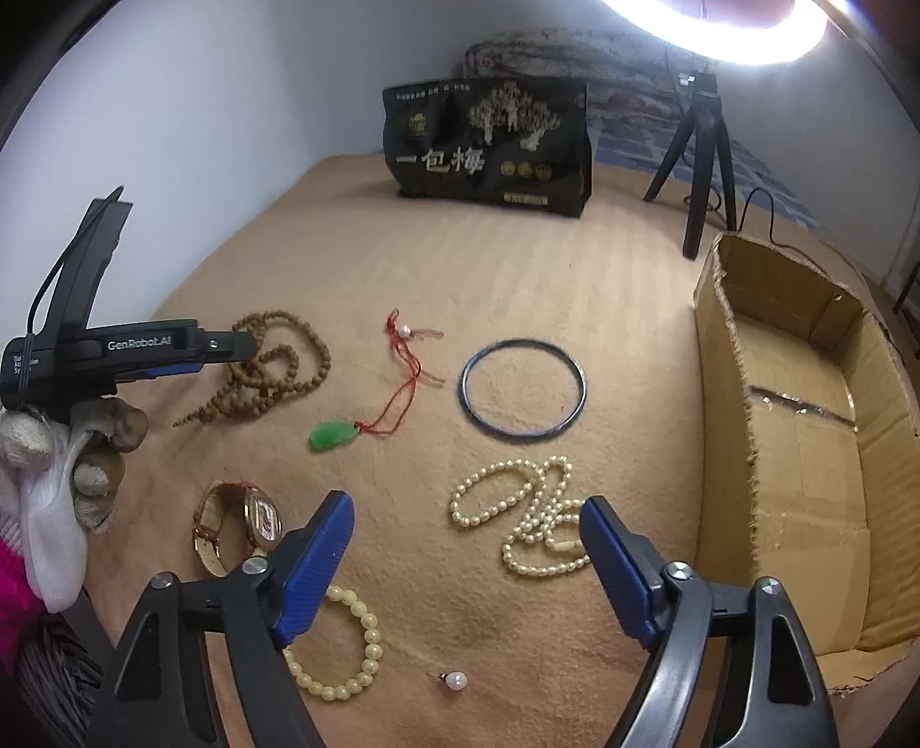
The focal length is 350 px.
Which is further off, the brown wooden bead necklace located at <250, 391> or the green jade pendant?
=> the brown wooden bead necklace
